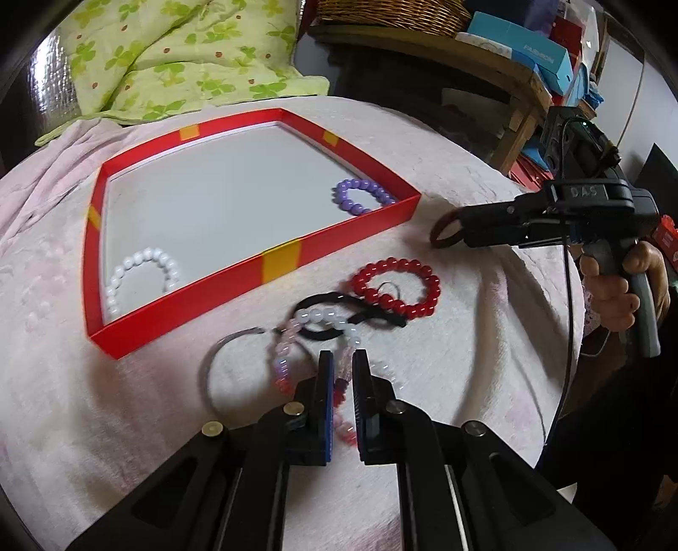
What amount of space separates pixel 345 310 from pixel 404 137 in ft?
1.299

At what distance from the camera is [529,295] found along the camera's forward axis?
0.209 metres

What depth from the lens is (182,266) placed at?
15.7 centimetres

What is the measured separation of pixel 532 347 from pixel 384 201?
0.189m

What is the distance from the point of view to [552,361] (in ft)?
0.562

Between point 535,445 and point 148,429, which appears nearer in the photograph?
point 148,429

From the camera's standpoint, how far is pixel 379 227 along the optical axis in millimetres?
204

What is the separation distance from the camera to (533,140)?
0.754 meters

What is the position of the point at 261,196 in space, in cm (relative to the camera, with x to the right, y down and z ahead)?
(-6.7, -8.3, 21.1)

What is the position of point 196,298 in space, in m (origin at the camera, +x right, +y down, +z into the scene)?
(-0.078, 0.004, 0.129)

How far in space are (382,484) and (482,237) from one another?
20.1 cm

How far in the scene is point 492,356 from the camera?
0.486 feet

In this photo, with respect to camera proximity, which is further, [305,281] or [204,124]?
[204,124]

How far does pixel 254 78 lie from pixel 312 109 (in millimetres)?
286

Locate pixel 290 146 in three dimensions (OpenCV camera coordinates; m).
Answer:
(-0.058, -0.176, 0.279)

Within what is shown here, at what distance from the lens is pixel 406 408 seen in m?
0.078

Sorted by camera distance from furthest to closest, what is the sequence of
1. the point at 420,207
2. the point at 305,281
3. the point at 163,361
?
1. the point at 420,207
2. the point at 305,281
3. the point at 163,361

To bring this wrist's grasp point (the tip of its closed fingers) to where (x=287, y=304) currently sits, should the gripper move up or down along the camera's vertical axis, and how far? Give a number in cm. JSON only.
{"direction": "up", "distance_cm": 2.7}

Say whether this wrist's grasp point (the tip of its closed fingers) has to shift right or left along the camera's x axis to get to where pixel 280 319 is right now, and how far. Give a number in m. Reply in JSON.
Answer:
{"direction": "left", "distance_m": 0.034}

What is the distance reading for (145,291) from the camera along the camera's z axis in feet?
0.459

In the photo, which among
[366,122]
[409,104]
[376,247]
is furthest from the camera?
[409,104]

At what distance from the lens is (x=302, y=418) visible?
0.250 feet

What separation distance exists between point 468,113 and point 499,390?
2.897 feet

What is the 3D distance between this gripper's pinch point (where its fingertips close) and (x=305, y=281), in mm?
61

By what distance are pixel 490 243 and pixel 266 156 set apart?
0.247m

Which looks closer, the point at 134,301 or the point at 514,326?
the point at 134,301

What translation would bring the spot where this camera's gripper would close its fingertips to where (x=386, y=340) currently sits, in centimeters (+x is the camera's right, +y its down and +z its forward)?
(2.9, -0.5, 2.4)
